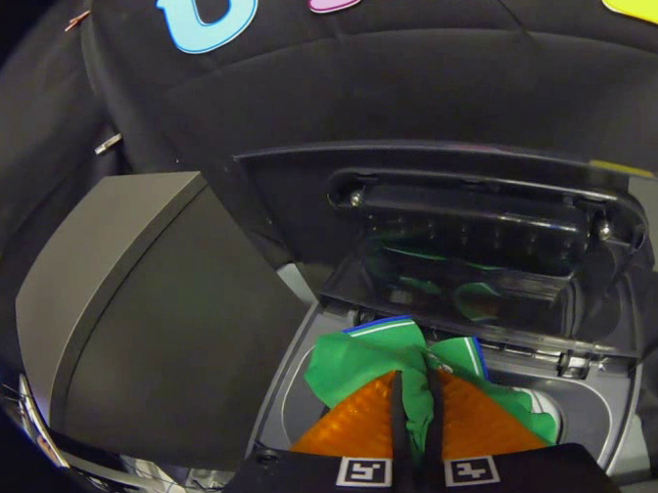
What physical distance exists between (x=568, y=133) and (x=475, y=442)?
1.946ft

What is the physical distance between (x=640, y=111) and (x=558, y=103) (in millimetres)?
161

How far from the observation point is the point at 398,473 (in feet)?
0.208

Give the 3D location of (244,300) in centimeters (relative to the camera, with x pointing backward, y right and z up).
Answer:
(-37.9, -10.6, -7.4)

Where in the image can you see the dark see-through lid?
(491, 243)

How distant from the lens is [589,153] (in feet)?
1.370

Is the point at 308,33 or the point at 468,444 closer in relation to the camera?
the point at 468,444

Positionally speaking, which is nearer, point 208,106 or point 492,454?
point 492,454

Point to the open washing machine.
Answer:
(598, 413)

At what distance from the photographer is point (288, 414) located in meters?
0.343

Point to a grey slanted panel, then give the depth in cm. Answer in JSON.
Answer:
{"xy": [158, 321], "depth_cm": 28.0}

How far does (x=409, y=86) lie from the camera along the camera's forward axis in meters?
0.512

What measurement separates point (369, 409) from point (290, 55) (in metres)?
0.705

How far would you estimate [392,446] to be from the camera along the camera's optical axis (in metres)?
0.079

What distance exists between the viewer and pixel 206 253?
0.331 meters

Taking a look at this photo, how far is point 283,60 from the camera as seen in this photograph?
0.579 m

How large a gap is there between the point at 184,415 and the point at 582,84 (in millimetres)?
779

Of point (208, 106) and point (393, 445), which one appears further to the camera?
point (208, 106)

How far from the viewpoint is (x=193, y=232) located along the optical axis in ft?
1.037

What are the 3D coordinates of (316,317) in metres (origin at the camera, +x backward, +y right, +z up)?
(-0.404, -0.019, -0.103)
